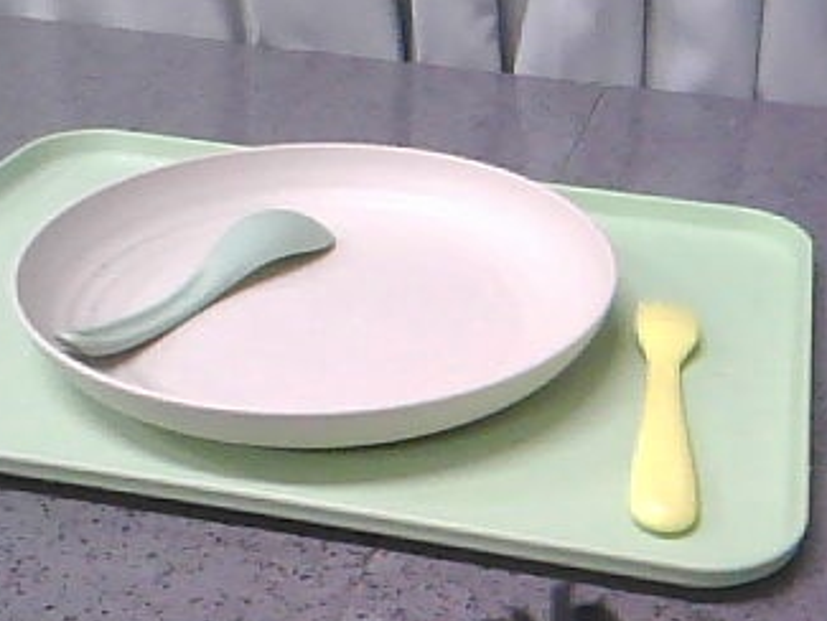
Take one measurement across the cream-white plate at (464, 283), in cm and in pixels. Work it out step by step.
True size ≈ 21.5 cm
Opposite edges: (13, 296), (611, 296)
Apparent size = 611 - 13 = 598 px
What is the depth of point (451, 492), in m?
0.406
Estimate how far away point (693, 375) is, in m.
0.477
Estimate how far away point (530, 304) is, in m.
0.517
